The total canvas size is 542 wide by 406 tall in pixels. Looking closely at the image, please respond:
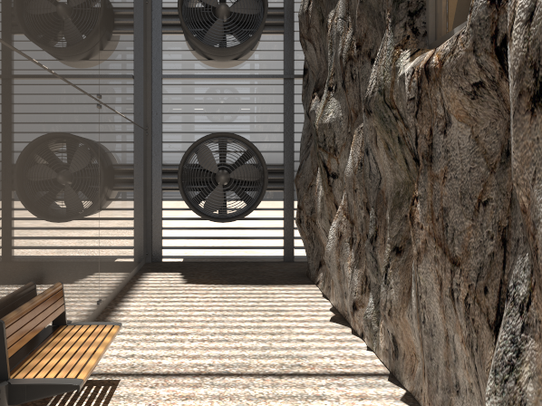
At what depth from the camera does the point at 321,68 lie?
475 inches

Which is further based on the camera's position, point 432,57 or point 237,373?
point 237,373

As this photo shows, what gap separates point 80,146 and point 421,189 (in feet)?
13.1

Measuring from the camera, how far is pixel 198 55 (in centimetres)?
1556

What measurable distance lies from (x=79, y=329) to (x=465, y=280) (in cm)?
316

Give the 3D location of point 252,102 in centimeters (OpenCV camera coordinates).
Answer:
(-37, -196, 1565)

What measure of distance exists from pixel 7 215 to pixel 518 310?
3275mm

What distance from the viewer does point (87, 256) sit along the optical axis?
334 inches

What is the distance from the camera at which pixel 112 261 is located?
34.4 feet

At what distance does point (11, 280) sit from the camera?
5.38 m

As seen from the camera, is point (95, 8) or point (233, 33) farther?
point (233, 33)

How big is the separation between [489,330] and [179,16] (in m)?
10.9

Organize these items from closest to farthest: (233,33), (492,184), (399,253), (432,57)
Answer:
(492,184), (432,57), (399,253), (233,33)

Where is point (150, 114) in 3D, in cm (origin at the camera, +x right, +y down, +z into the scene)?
(-231, -170, 1530)

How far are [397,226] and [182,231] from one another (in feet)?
31.0

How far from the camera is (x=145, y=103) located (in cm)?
1493

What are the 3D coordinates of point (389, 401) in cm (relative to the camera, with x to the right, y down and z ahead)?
(86, 145, 599)

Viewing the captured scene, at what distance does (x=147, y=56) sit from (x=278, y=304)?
267 inches

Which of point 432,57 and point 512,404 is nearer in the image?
point 512,404

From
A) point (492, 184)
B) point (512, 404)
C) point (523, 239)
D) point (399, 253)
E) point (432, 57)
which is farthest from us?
point (399, 253)

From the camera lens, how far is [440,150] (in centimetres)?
499

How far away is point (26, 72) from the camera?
18.9ft

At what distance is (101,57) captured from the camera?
372 inches
